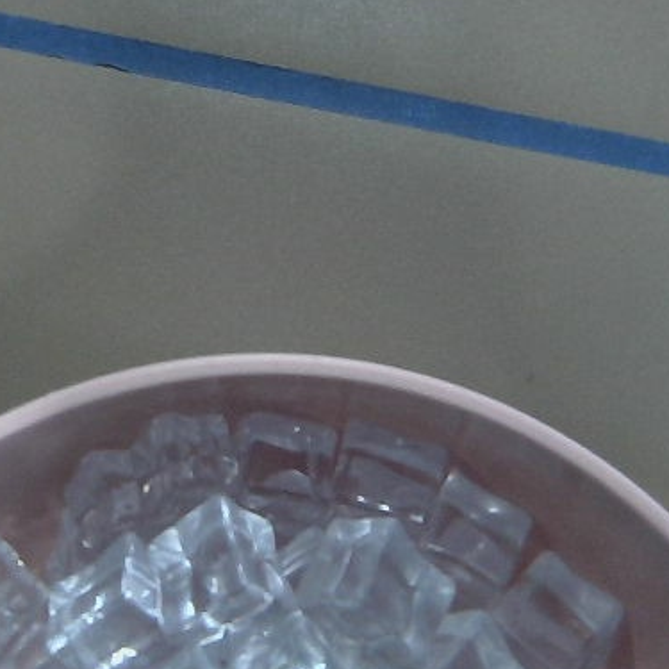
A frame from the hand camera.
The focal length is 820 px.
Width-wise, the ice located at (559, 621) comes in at 2.6 cm.
